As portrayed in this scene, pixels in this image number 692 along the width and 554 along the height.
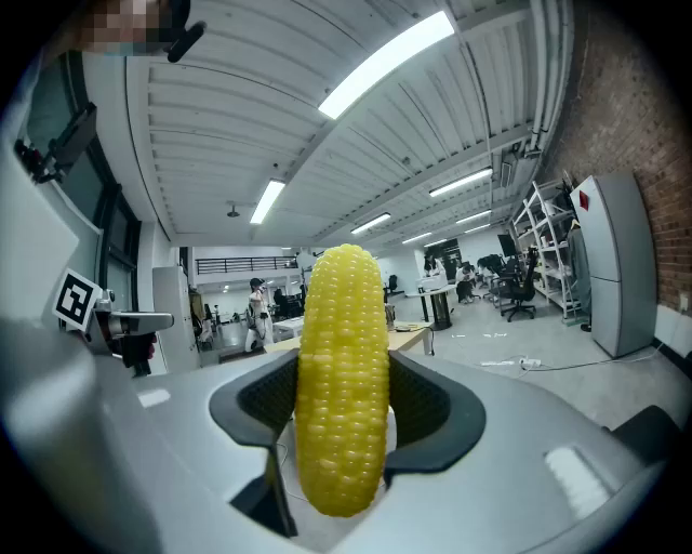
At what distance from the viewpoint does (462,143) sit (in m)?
1.776

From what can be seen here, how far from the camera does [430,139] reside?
5.693 ft

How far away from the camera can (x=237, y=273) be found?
4571 mm

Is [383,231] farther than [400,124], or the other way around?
[383,231]

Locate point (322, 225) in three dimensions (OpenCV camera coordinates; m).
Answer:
(-0.634, -1.150, 4.166)

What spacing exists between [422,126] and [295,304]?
485.2 cm

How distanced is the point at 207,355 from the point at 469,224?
7.567 meters

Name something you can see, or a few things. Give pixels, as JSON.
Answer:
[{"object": "corn cob", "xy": [342, 379]}]

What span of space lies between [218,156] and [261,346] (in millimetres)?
3333

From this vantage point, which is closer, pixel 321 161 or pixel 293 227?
pixel 321 161

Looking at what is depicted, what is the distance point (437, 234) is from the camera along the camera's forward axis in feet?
15.975

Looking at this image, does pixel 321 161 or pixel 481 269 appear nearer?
pixel 321 161

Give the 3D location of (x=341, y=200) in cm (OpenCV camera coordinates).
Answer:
(-11.6, -137.9, 312.5)

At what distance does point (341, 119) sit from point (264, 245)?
3.390 m

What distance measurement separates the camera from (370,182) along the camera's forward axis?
8.739ft

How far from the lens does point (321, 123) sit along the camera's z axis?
4.524 ft

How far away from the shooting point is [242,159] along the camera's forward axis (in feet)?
5.084

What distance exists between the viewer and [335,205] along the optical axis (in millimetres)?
3256
